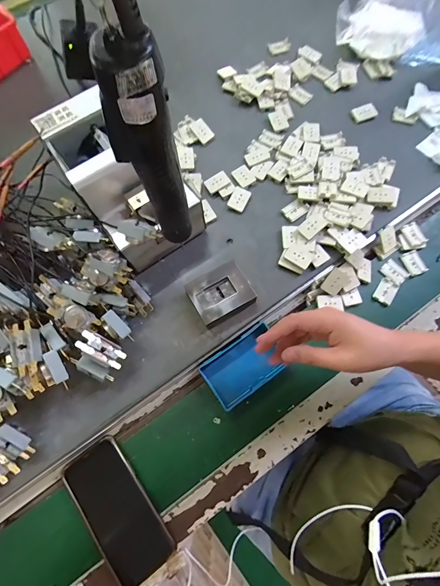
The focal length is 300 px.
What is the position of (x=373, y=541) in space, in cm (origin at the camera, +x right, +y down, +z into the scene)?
(12.2, 19.8, 24.1)

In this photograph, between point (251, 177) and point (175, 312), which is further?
point (251, 177)

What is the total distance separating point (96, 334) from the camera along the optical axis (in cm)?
37.1

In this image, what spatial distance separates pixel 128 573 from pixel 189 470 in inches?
4.82

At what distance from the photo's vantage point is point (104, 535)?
0.367 meters

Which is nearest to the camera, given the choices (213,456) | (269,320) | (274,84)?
(213,456)

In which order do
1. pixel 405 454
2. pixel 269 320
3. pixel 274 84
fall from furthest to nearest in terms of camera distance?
pixel 274 84
pixel 269 320
pixel 405 454

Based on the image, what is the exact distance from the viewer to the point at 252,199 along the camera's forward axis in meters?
0.480

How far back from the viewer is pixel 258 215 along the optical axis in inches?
18.73

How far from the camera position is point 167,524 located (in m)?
0.378

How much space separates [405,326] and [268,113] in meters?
0.414

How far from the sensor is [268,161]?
49.1cm

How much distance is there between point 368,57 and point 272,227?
1.201ft

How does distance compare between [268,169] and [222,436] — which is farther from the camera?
[268,169]

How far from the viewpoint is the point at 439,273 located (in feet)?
1.539

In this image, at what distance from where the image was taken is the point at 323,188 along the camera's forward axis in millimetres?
465

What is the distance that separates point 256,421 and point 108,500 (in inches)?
8.30

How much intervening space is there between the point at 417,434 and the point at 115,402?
0.392m

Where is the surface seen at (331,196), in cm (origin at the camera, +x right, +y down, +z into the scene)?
(16.5, -14.3, 44.8)

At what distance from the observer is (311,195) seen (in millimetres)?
465

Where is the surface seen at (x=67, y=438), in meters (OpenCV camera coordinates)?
(-0.196, 0.187, 0.390)

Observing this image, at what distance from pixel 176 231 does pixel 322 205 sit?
254mm

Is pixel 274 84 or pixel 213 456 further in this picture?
pixel 274 84
